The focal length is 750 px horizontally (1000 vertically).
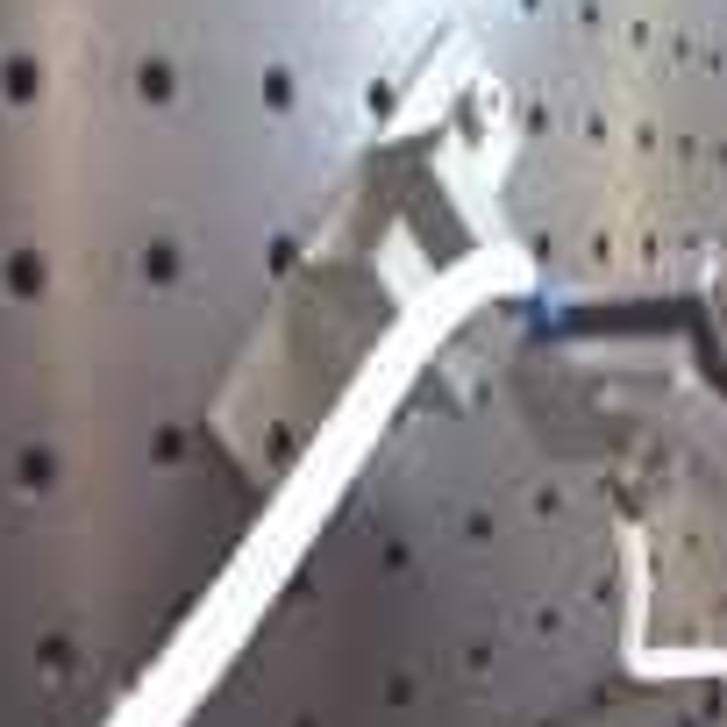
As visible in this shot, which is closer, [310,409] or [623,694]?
[310,409]

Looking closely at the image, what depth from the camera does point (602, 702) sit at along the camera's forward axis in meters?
0.21

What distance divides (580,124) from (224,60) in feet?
0.34

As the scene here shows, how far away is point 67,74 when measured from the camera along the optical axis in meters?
0.12

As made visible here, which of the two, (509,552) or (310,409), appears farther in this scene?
(509,552)

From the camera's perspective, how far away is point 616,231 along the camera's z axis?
201 millimetres

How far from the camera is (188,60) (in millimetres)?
129

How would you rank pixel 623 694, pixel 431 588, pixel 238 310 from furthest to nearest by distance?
pixel 623 694 → pixel 431 588 → pixel 238 310

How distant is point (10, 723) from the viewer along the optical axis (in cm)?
11.3

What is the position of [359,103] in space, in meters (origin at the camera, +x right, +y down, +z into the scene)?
(-0.001, -0.040, 0.151)

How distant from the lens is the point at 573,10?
0.19 meters

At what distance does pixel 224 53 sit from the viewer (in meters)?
0.13

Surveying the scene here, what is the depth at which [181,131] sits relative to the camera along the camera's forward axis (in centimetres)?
12.9

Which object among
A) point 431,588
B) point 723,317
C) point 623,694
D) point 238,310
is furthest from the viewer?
point 623,694

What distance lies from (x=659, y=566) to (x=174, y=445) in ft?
0.52

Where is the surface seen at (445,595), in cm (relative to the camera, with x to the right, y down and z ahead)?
(1.9, 4.0, 16.8)

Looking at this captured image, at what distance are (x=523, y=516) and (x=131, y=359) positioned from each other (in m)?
0.10

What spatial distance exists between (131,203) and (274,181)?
0.093 ft

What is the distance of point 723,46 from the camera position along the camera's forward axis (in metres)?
0.24

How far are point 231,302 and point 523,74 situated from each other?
3.50 inches

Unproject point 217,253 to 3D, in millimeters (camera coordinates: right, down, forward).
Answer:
(-27, -15, 134)

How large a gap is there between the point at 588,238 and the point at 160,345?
0.12 m

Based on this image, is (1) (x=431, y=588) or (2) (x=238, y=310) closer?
(2) (x=238, y=310)
